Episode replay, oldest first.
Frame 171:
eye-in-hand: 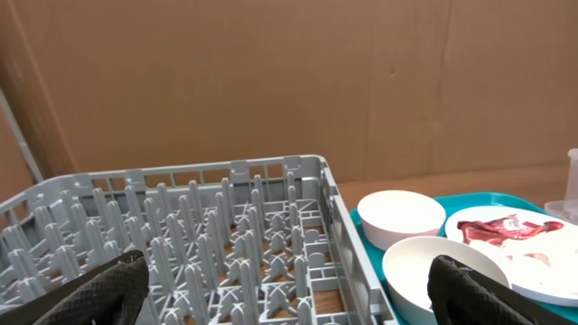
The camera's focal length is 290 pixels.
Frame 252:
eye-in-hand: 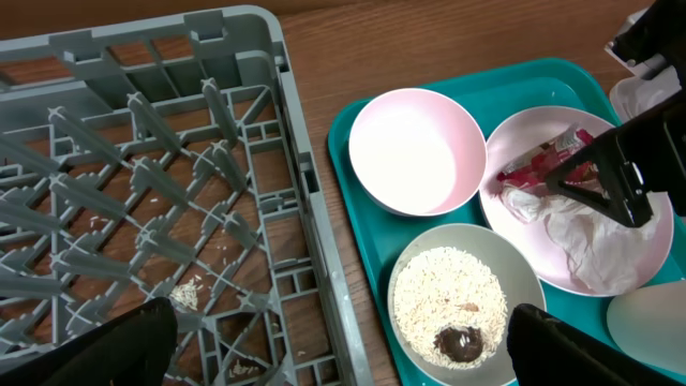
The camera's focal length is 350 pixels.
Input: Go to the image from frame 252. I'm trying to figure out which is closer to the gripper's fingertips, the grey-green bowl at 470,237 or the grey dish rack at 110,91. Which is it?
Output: the grey-green bowl
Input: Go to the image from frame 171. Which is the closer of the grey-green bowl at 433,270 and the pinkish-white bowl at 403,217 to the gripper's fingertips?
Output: the grey-green bowl
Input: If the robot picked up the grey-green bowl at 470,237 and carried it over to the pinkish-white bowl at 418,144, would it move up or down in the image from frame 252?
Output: up
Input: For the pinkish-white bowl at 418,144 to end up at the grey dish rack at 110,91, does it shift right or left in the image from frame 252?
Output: left
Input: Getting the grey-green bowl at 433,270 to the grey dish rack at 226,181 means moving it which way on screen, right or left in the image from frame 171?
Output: left
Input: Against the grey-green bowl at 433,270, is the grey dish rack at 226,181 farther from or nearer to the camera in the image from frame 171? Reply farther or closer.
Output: farther
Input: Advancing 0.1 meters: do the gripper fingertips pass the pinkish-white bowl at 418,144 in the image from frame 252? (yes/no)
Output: no
